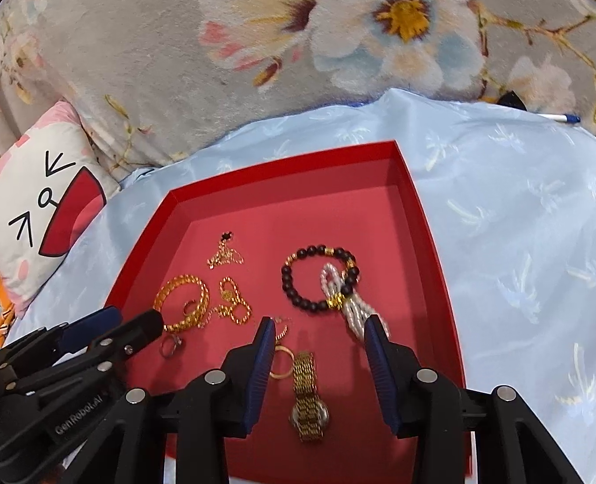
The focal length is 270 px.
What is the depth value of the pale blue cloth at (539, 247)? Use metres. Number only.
0.149
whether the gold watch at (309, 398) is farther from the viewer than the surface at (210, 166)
no
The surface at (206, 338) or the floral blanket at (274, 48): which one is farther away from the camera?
floral blanket at (274, 48)
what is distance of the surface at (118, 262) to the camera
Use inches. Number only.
11.9
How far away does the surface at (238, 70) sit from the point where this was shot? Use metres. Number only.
0.325
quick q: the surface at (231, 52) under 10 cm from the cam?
no
